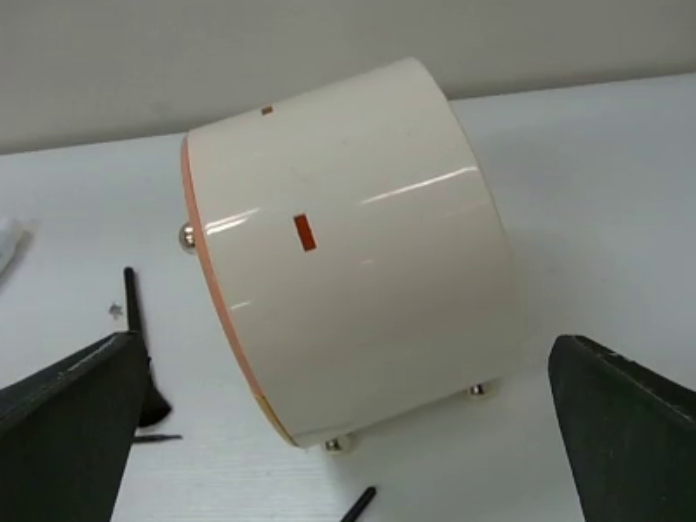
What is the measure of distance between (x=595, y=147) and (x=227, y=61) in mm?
408

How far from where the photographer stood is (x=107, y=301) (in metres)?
0.716

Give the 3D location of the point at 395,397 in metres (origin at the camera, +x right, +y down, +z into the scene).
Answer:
(0.030, 0.085, 0.430)

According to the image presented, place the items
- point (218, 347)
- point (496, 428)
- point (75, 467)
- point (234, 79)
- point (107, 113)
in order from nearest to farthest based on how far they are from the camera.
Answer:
point (75, 467) < point (496, 428) < point (218, 347) < point (234, 79) < point (107, 113)

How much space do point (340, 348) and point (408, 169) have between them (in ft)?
0.361

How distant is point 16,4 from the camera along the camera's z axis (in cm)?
73.0

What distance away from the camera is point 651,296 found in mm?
577

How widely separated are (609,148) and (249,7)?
39.5 cm

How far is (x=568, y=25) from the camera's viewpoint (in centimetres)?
69.3

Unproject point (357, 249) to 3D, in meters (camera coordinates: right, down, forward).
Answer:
(0.005, -0.006, 0.385)

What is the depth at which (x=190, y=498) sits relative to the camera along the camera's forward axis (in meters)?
0.567

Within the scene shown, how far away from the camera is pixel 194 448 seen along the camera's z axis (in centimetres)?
59.3

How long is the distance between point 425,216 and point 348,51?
0.409 m

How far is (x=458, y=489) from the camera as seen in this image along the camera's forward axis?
52.2 centimetres

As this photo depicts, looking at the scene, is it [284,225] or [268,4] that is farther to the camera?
[268,4]

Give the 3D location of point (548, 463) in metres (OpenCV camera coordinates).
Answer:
(0.151, 0.152, 0.517)

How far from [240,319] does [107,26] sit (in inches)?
20.04

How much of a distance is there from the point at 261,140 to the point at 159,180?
16.40 inches

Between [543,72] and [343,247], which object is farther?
[543,72]

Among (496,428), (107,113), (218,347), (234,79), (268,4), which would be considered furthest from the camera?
(107,113)

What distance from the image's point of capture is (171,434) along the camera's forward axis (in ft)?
1.990

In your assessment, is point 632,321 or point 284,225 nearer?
point 284,225

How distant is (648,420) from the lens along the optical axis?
0.329 feet
